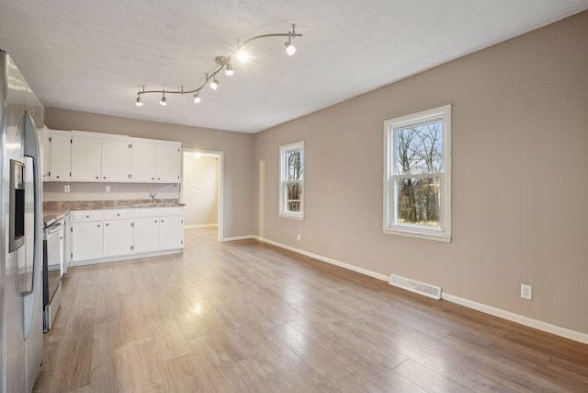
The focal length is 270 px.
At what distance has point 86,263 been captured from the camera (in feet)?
15.0

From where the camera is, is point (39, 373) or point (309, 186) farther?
point (309, 186)

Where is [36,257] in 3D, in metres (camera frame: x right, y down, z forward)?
(-1.54, 0.36, 1.64)

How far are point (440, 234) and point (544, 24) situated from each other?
2.13 meters

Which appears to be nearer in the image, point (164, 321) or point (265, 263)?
point (164, 321)

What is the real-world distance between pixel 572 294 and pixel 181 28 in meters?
4.05

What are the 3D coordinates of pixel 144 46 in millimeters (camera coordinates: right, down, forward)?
(-1502, -1507, 2758)

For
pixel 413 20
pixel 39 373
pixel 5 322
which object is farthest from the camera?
pixel 413 20

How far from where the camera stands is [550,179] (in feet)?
7.86

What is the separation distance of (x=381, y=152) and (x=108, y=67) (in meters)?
3.57

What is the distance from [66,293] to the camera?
3322 millimetres

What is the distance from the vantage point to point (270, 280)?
12.5ft

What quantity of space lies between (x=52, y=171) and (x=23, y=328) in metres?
4.09

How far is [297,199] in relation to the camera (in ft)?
18.9

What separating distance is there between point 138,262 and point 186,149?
8.38 ft

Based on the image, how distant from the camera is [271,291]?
3.41 metres

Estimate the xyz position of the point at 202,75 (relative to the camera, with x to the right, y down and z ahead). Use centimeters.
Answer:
(-115, -152, 344)

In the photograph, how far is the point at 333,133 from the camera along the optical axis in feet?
15.2

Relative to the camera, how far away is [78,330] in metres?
2.46

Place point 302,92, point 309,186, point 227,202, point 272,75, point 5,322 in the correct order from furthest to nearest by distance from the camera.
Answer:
1. point 227,202
2. point 309,186
3. point 302,92
4. point 272,75
5. point 5,322

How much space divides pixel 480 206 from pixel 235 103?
375cm

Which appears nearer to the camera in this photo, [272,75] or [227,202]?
[272,75]

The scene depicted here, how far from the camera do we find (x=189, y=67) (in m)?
3.23
